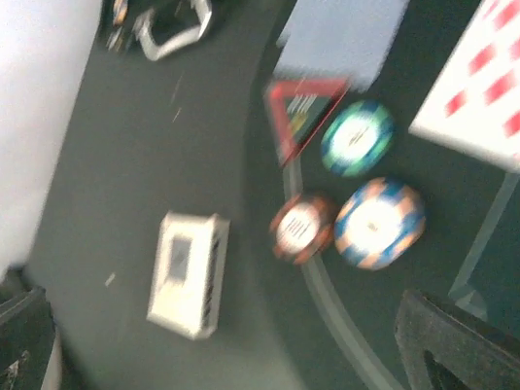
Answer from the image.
the white card box located at column 186, row 289 distance from fingertips (centimetres)	22.6
